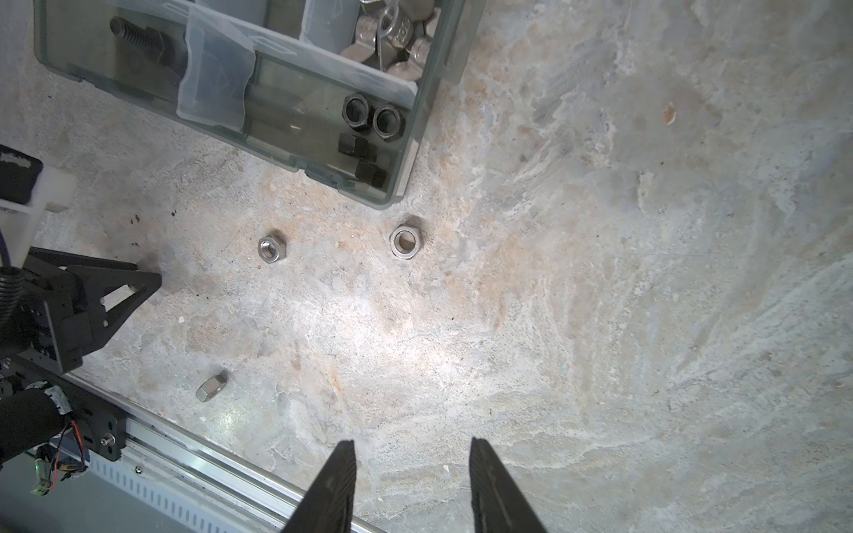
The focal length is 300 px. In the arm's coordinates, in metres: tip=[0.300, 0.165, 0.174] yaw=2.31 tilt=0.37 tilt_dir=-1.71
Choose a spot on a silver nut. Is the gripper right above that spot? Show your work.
Silver nut: pixel (407, 241)
Going straight down, the gripper lands at: (454, 315)
Error right in the image ≈ -0.039 m
Error up in the image ≈ 0.056 m
Image right, in the arm's axes = (cos(yaw), sin(yaw)) = (cos(2.31), sin(2.31)) = (-0.674, 0.739)
Image up, in the arm's axes = (-sin(yaw), cos(yaw)) = (-0.739, -0.674)
Move = error right × image right + error up × image up = -0.039 × (-0.674, 0.739) + 0.056 × (-0.739, -0.674) = (-0.015, -0.067) m
New position = tip + move = (0.300, 0.165) + (-0.015, -0.067) = (0.285, 0.098) m
Length of the move = √((-0.015)² + (-0.067)²) = 0.069 m
Lined up (within 0.02 m)? 0.069 ≥ 0.02, so no
